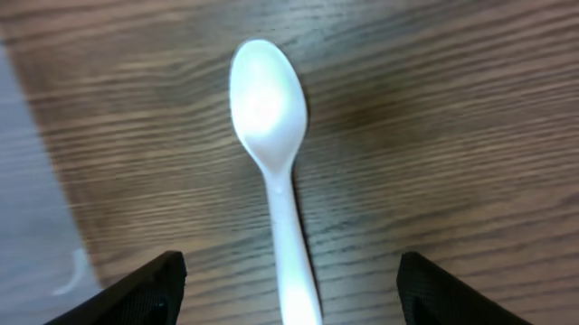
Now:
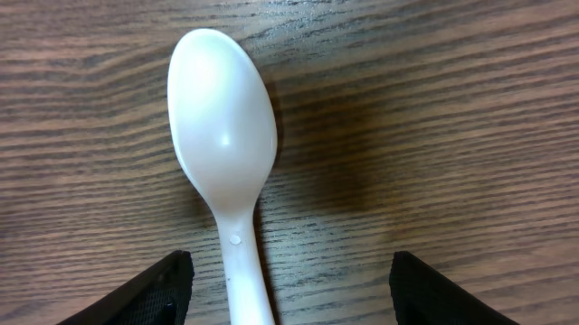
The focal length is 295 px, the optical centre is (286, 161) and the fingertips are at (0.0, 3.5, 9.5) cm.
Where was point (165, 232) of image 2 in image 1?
[225, 191]
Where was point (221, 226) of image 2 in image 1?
[268, 182]
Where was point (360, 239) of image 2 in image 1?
[373, 193]
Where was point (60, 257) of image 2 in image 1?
[148, 213]
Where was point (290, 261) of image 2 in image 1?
[319, 212]
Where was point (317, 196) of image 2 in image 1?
[338, 159]
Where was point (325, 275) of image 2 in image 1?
[346, 223]
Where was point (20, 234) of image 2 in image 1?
[122, 196]
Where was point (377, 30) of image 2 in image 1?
[377, 32]
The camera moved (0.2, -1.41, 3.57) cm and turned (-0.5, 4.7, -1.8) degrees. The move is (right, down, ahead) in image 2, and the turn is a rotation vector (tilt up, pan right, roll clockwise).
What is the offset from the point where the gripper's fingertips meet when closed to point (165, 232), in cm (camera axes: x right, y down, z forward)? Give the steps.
Same point in image 1: (225, 191)
Lens distortion: small
Corrected for the turn = (225, 191) rotated by (0.5, -4.7, 1.8) degrees = (198, 187)
Parallax in y = 187 − 232 = -45 px
Pixels from centre = 187 − 161 = 26 px
Depth = (focal length × move down − pixels from centre × move ahead) / parallax = (295 × (-1.41) − 26 × 3.57) / (-45) = (-415.95 − 92.82) / (-45) = -508.77 / (-45) = 11.3 cm
Right of the camera = (x − centre x) × depth / focal length = (165 − 286) × 11.3 / 295 = -4.6 cm
Down from the camera = (y − centre y) × depth / focal length = (232 − 161) × 11.3 / 295 = 2.7 cm
Offset = (right, down, depth) − fingertips = (-4.6, 2.7, 11.3) − (0.0, 3.5, 9.5) = (-4.6, -0.8, 1.8) cm
Between the fingers? no
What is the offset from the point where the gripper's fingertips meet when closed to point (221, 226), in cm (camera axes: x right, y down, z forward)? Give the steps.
Same point in image 1: (268, 182)
Lens distortion: small
Corrected for the turn = (268, 182) rotated by (0.5, -4.7, 1.8) degrees = (243, 179)
Parallax in y = 179 − 226 = -47 px
Pixels from centre = 179 − 161 = 18 px
Depth = (focal length × move down − pixels from centre × move ahead) / parallax = (295 × (-1.41) − 18 × 3.57) / (-47) = (-415.95 − 64.26) / (-47) = -480.21 / (-47) = 10.2 cm
Right of the camera = (x − centre x) × depth / focal length = (221 − 286) × 10.2 / 295 = -2.2 cm
Down from the camera = (y − centre y) × depth / focal length = (226 − 161) × 10.2 / 295 = 2.2 cm
Offset = (right, down, depth) − fingertips = (-2.2, 2.2, 10.2) − (0.0, 3.5, 9.5) = (-2.2, -1.3, 0.7) cm
Between the fingers? maybe
